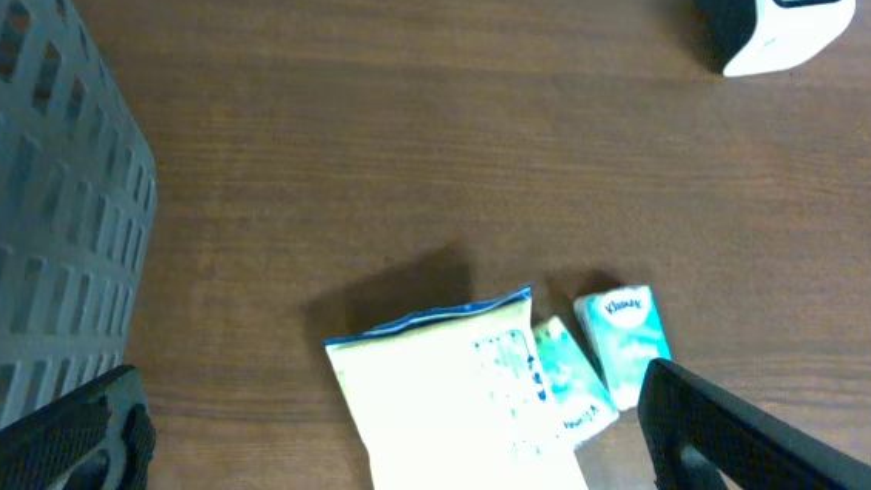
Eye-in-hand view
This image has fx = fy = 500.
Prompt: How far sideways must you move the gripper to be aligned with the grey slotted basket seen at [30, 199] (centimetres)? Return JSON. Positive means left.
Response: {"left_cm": 13.9}

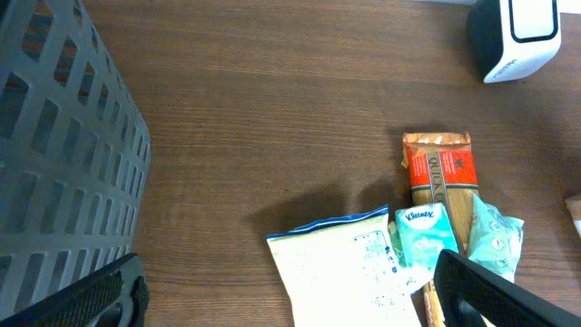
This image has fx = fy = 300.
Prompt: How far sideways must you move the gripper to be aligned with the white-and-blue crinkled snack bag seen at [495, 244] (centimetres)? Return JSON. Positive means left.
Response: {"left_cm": -21.6}

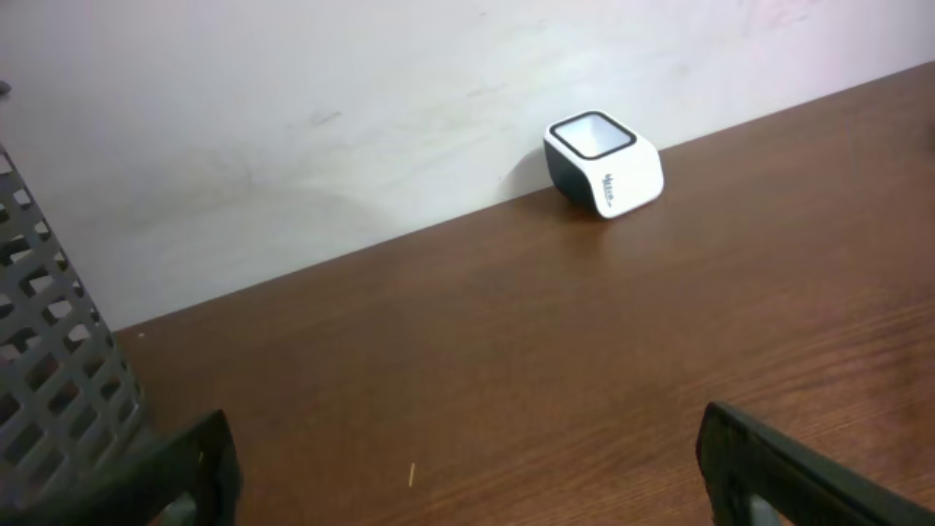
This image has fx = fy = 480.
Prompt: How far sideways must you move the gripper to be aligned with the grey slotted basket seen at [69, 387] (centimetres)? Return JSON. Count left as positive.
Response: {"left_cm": 27.4}

